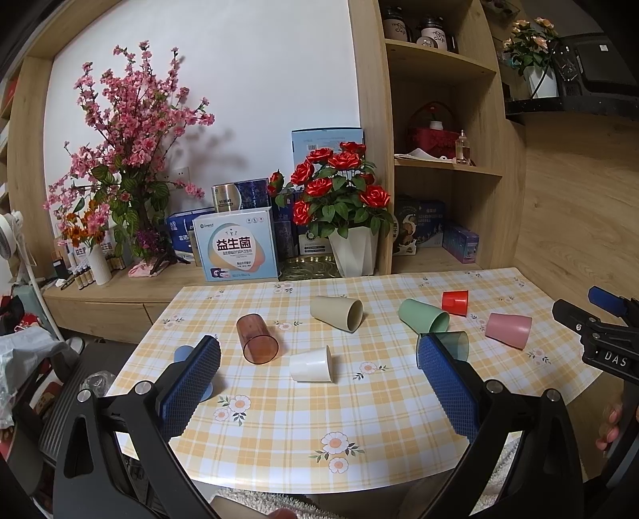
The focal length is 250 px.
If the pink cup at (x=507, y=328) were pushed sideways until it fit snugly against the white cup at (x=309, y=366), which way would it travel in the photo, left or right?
Left.
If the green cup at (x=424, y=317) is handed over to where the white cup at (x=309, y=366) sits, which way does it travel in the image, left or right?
Left.
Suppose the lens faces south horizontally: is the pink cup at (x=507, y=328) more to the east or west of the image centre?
West.
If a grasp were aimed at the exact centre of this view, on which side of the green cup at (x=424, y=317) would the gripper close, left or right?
Left.
